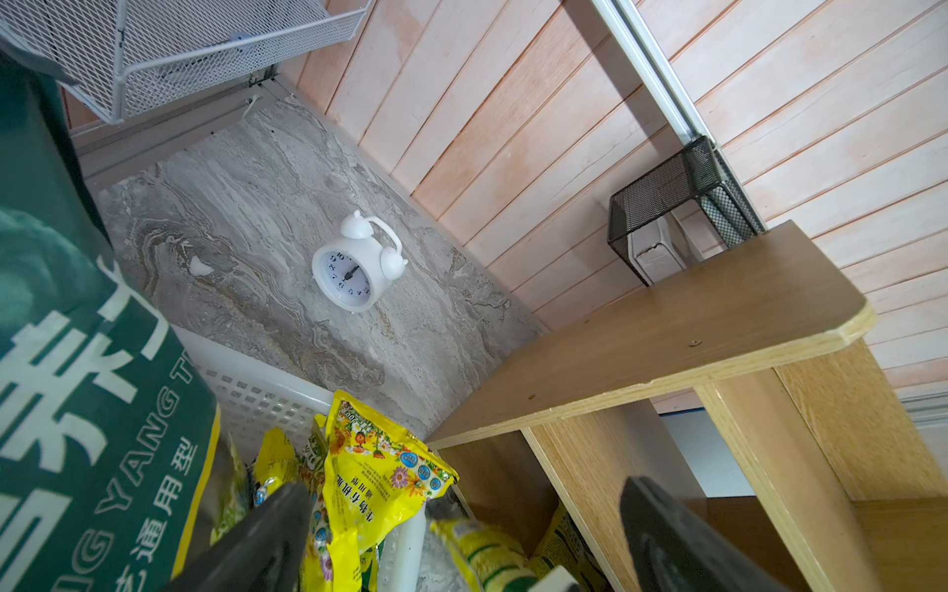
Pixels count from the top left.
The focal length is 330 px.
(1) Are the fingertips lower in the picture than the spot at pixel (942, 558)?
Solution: nope
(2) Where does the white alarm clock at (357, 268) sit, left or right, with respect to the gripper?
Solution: left
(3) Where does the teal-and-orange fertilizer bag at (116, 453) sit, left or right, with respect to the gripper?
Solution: left
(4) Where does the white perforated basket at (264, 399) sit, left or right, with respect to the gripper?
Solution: left
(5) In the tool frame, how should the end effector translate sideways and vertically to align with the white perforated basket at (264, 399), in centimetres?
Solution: 15.5 left, then 9.0 down
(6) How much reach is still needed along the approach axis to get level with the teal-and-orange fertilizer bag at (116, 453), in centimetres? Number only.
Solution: 0.7
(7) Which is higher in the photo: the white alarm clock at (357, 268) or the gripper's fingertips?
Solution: the white alarm clock at (357, 268)
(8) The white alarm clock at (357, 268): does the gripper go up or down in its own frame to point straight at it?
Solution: down
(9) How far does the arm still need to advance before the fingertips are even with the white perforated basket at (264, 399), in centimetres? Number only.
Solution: 13.3
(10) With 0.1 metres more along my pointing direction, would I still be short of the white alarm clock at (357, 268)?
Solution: yep
